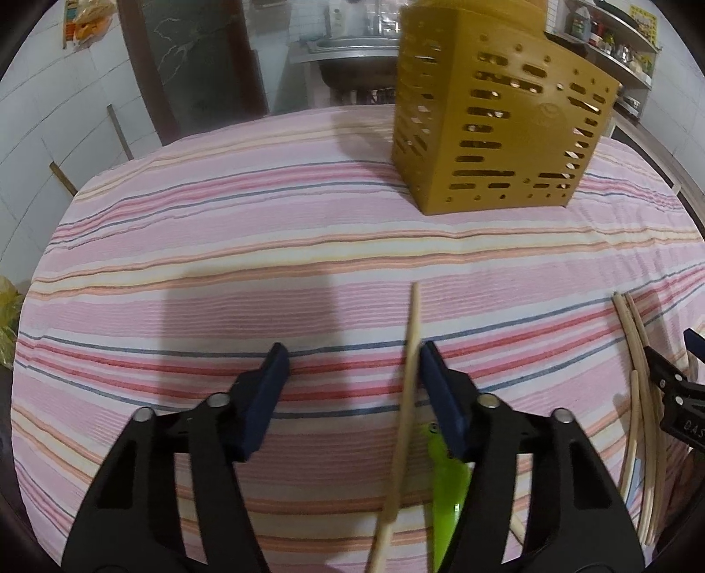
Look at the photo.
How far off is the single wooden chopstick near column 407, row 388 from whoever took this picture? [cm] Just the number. 10.2
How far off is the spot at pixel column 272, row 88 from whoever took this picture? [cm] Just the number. 107.2
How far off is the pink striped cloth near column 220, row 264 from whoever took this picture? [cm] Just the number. 14.0
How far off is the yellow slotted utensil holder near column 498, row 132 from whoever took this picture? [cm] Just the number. 11.2
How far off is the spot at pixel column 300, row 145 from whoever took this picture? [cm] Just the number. 20.6
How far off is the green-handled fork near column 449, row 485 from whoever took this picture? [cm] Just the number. 7.4
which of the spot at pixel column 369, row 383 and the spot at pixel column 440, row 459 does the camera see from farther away spot at pixel column 369, row 383
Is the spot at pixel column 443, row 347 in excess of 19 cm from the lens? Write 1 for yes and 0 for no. 0
